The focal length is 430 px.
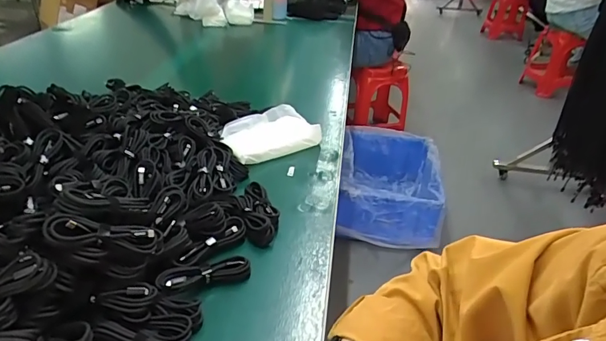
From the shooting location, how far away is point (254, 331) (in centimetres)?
47.6

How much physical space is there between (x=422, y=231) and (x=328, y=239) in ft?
3.619

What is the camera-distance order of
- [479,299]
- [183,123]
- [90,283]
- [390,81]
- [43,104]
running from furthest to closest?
[390,81], [183,123], [43,104], [90,283], [479,299]

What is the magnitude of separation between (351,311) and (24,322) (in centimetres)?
31.0

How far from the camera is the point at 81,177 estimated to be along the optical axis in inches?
21.74

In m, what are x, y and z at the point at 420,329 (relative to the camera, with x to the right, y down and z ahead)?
(0.094, 0.128, 0.344)

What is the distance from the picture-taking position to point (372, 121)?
2689 millimetres

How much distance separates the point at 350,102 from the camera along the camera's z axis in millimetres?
2481

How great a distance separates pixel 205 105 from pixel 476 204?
165.3cm

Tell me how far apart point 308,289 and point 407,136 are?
158.3cm

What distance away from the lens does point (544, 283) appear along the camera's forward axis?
28.6cm

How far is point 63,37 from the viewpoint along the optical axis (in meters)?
1.908

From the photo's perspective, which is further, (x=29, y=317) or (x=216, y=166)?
(x=216, y=166)

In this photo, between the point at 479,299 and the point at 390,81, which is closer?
the point at 479,299

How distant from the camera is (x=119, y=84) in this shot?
3.283 feet

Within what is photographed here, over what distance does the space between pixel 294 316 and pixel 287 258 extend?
0.100 meters

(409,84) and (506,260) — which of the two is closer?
(506,260)

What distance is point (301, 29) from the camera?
145.1 centimetres

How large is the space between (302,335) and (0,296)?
0.298 metres

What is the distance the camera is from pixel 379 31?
1898mm

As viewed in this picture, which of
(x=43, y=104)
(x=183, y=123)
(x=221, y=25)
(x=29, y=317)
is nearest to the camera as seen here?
(x=29, y=317)

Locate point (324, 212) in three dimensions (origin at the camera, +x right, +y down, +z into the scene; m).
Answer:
(0.034, 0.065, 0.660)

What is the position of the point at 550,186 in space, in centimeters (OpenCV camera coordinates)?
(108.8, 6.9, 187.5)
